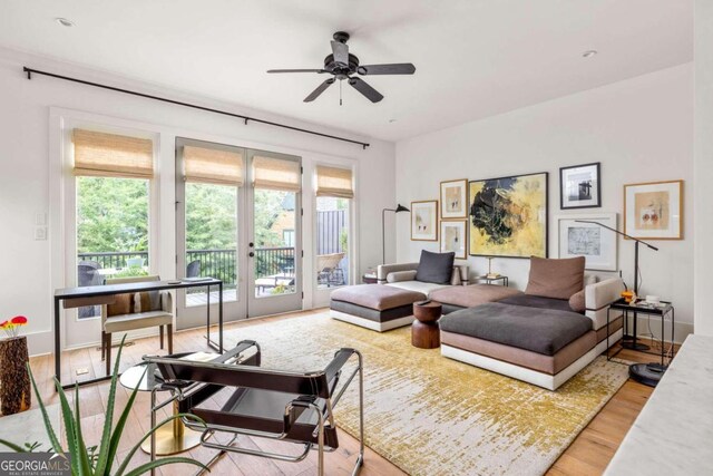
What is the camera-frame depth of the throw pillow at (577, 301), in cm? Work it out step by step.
Edges: (583, 289), (583, 312)
Real span parallel to the image plane ~ 21.7 cm
Span in the image = 312 - 289 = 23 px
Focal length ~ 350 px
Distance = focal length * real span / span in the image = 350 * 21.7 / 23 = 330.2 cm
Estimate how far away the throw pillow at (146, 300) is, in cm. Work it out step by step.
Edges: (134, 300), (161, 300)
Real span parallel to the image plane ~ 26.4 cm
Span in the image = 161 - 134 = 27 px
Distance = focal length * real span / span in the image = 350 * 26.4 / 27 = 342.2 cm
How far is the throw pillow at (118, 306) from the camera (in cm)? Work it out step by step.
Edges: (106, 307), (134, 307)
Real span parallel to the image plane ~ 25.7 cm
Span in the image = 134 - 106 = 28 px
Distance = focal length * real span / span in the image = 350 * 25.7 / 28 = 321.2 cm
